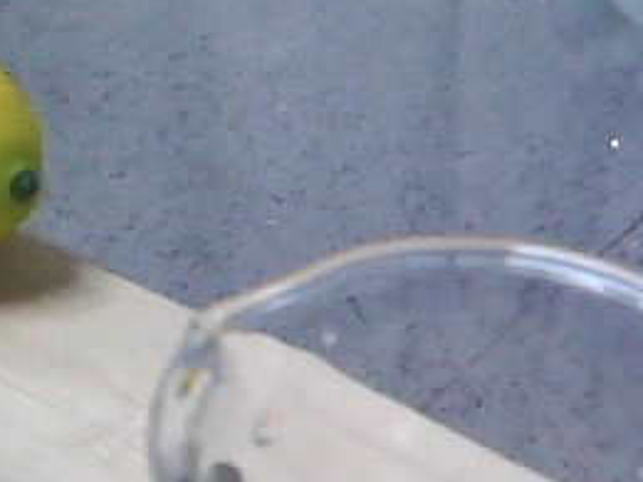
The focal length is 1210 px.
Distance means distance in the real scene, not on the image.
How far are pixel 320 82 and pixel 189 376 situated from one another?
1.333ft

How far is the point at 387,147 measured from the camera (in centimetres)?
45.4

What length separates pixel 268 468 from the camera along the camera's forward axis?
0.383 feet

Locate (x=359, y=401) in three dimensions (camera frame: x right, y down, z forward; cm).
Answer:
(0.4, 1.6, 12.2)

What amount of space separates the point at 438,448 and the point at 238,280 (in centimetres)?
24.1

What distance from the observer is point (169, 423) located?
103 millimetres

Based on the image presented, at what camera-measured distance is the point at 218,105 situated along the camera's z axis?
18.95 inches

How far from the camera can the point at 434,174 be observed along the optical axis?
17.07 inches

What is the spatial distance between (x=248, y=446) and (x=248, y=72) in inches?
16.18

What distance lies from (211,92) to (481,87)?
0.11 metres

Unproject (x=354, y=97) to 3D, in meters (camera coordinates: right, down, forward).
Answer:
(0.014, -0.058, 0.493)

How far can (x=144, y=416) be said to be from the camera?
28.0 centimetres

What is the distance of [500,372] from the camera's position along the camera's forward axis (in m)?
0.12

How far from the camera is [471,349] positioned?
0.12 metres

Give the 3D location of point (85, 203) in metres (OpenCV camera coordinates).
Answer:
(-0.076, -0.012, 0.407)

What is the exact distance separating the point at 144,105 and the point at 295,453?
374mm

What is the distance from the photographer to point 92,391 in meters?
0.29

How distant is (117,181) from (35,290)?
10.2cm
